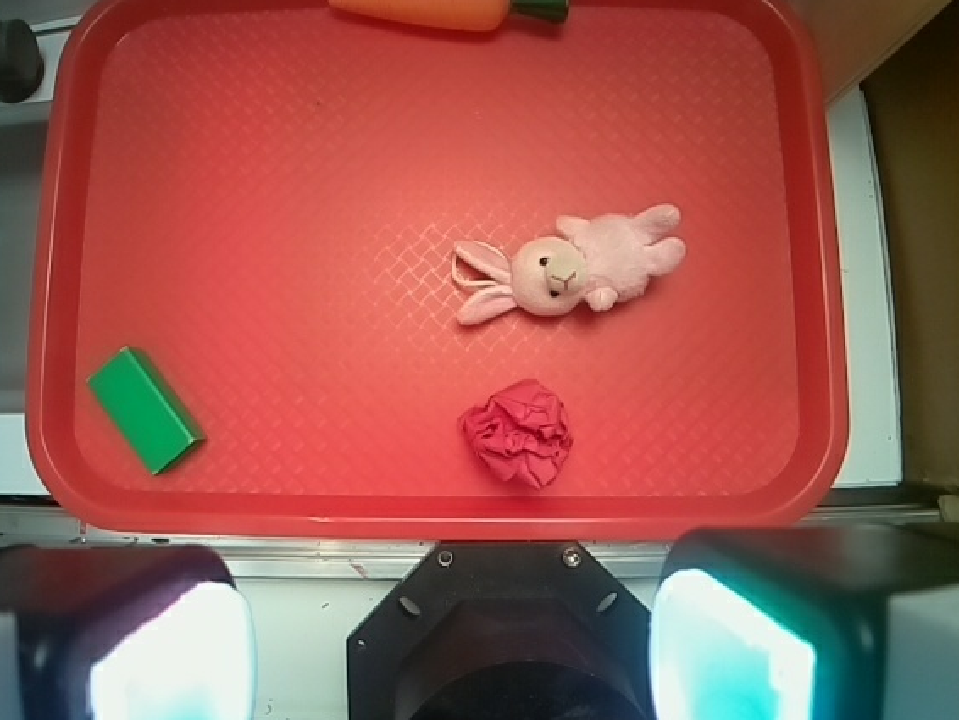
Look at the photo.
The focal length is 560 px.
Reply with right or left: which side of the green block at (146,409) is the tray at (422,512) on in the image?
Answer:
Right
Would a 2 cm gap between the fingers be too small for the green block at (146,409)? True or false?
Answer:
True
